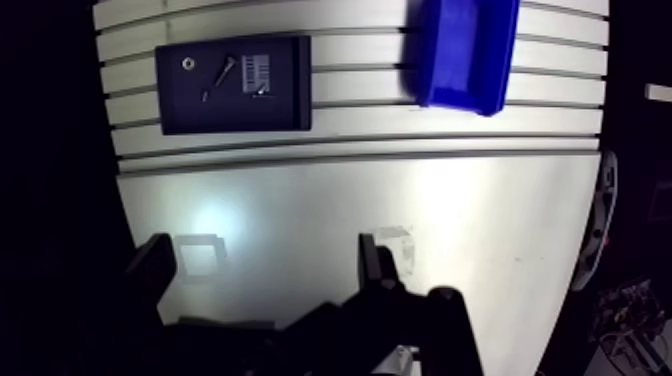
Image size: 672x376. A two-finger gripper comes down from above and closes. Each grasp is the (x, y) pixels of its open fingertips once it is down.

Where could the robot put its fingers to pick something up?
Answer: [[287, 82], [318, 81]]

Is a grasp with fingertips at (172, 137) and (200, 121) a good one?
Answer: No

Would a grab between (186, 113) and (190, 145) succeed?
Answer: Yes

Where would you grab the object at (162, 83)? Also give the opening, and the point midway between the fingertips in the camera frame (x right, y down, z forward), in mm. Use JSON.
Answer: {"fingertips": [[152, 102], [184, 93]], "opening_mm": 53, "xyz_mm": [-230, -141, 489]}

